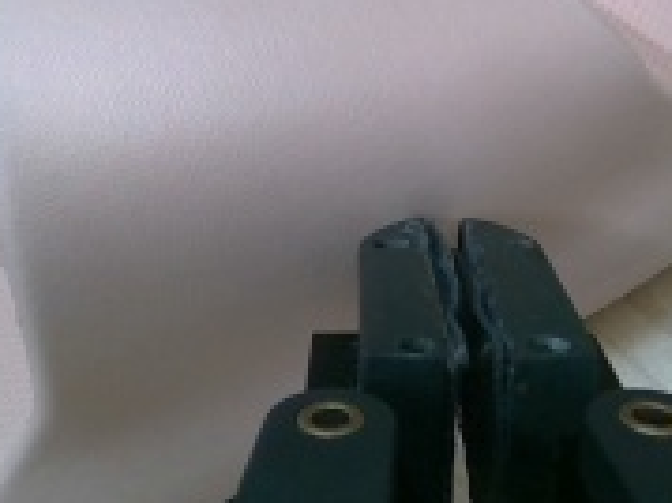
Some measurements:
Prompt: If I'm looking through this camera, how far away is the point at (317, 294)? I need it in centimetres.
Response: 10.4

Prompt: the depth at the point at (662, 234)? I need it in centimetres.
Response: 13.2

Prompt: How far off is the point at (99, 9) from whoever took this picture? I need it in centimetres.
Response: 10.0

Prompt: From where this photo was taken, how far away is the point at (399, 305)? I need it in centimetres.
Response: 8.5

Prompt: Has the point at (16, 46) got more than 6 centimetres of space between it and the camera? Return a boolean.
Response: true

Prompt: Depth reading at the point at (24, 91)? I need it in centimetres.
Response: 9.2

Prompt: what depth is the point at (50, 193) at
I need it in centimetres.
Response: 9.0

